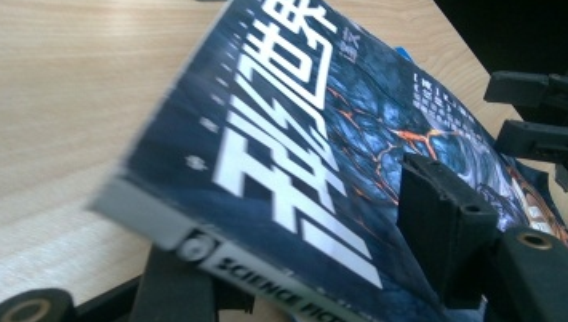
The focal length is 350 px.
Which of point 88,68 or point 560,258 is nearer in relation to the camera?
point 560,258

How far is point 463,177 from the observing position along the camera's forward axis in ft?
0.570

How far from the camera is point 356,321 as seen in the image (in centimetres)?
8.5

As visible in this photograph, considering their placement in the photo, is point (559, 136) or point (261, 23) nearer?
point (261, 23)

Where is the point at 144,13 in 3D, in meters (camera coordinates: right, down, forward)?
(-0.075, -0.079, 0.188)

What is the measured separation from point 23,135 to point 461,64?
0.432m

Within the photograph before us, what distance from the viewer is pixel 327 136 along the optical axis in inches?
5.12

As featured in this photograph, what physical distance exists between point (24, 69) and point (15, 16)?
0.091 ft

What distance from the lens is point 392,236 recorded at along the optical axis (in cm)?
9.8

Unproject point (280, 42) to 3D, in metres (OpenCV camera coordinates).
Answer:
(-0.001, -0.050, 0.147)

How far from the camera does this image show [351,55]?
17.6 cm

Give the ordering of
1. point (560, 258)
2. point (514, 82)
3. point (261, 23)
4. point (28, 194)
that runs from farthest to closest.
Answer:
point (514, 82)
point (261, 23)
point (28, 194)
point (560, 258)

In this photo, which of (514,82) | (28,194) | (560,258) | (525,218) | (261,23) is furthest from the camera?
(514,82)

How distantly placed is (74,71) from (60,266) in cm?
8.4

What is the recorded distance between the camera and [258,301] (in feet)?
0.485

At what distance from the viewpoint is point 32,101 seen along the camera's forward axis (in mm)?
138

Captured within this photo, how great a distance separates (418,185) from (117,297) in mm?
72

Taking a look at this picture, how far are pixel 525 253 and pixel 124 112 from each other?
6.04 inches

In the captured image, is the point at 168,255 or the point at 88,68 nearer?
the point at 168,255

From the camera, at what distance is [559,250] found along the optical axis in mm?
63

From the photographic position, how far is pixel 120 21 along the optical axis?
6.97 inches

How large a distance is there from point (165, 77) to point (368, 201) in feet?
0.400

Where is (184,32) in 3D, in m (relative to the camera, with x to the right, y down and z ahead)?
(-0.056, -0.072, 0.197)
